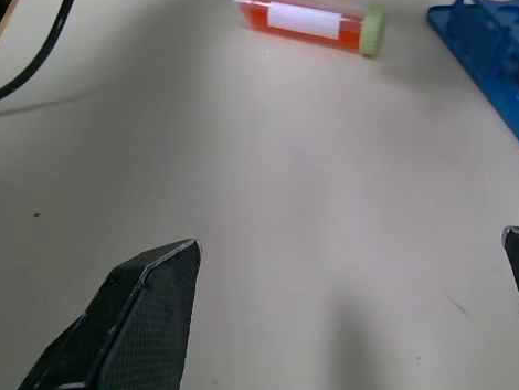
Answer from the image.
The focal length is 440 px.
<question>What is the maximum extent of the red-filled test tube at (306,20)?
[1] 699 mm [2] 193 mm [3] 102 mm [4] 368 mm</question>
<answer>3</answer>
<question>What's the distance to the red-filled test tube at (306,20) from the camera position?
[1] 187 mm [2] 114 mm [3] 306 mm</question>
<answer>3</answer>
